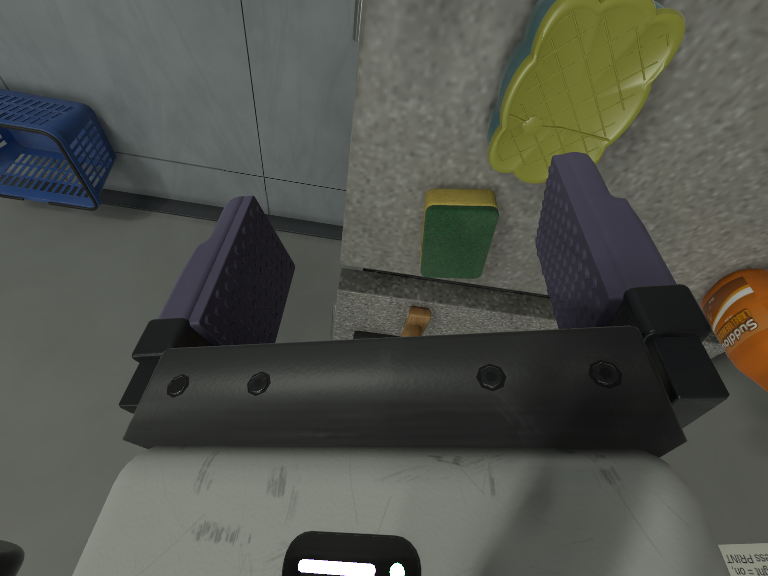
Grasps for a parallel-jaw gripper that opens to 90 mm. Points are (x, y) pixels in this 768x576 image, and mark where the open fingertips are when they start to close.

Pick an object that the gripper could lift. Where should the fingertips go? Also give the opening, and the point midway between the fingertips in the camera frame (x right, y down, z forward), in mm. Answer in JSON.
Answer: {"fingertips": [[411, 229], [496, 231]], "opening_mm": 86, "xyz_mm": [71, -59, 366]}

